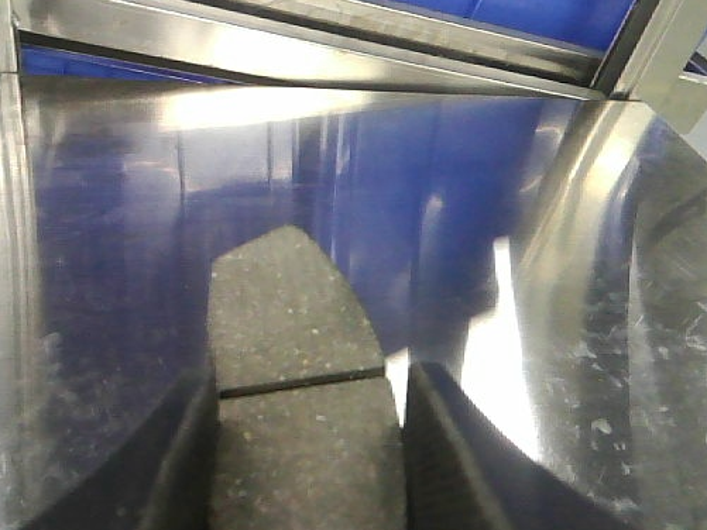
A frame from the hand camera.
Q1. The surface at (665, 505) — depth? (in centimetres)
A1. 37.1 centimeters

Q2. From the camera's point of view, how much farther is the surface at (683, 361) than the surface at (295, 351)? (in centimetres)
A2. 32.2 centimeters

Q3. Tell me the distance between the camera and the steel table at (100, 241). (in centimetres)
A3. 41.3 centimeters

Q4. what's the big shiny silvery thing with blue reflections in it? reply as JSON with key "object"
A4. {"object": "metal panel"}

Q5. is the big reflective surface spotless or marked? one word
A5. marked

Q6. In three-dimensional space, how far apart are the steel table at (100, 241) and the surface at (665, 505)? (in centimetres)
A6. 34.2 centimeters

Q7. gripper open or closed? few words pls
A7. can't tell from this view

